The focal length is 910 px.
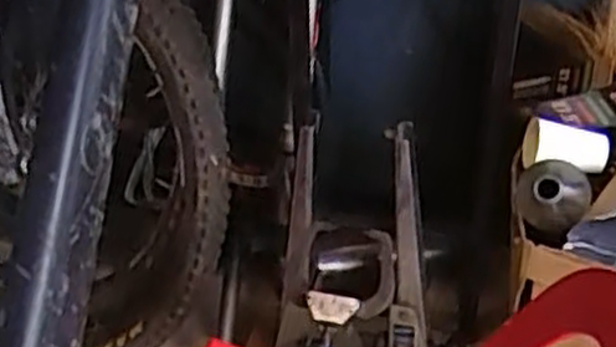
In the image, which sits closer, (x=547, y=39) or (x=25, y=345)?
(x=25, y=345)

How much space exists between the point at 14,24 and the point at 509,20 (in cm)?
75.6

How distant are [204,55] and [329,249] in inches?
15.65

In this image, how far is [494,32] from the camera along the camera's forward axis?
1.15 meters

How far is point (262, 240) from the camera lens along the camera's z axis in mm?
1355

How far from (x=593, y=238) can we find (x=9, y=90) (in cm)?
100.6

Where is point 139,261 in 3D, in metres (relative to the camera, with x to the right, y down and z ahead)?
(-0.260, 0.135, 1.424)

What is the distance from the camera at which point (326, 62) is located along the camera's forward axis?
1.42 meters

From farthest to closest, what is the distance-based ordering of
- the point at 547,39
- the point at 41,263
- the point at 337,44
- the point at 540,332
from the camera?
1. the point at 337,44
2. the point at 547,39
3. the point at 540,332
4. the point at 41,263

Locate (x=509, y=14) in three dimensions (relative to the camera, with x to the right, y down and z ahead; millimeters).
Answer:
(247, -195, 1091)

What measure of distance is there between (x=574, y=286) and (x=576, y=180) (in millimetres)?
343

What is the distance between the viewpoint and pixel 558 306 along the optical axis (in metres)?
0.72

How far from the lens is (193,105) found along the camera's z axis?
120.0 centimetres

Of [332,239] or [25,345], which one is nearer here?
[25,345]

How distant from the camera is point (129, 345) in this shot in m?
1.33

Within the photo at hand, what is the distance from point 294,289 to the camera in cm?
120.5

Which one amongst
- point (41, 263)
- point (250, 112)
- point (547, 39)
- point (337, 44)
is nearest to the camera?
point (41, 263)

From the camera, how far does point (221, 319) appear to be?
1.49m

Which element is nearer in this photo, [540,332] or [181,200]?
[540,332]

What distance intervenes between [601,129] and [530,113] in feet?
0.29

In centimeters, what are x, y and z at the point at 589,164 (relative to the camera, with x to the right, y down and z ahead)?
(35.1, -1.1, 111.9)

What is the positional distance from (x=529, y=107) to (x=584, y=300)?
480 mm

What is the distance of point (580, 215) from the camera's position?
39.96 inches
